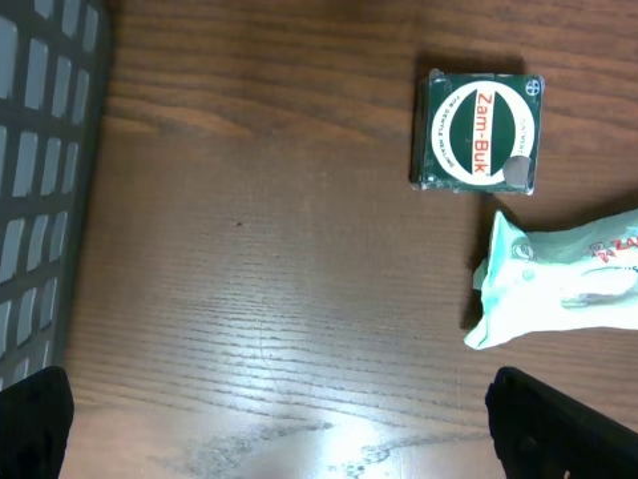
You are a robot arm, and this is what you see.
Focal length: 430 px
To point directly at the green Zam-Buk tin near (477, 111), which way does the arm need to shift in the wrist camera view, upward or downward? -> up
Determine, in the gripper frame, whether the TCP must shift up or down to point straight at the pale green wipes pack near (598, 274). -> down
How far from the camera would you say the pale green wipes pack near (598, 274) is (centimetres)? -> 23 cm
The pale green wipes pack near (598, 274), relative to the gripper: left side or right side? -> right
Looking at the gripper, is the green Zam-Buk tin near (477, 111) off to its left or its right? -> right
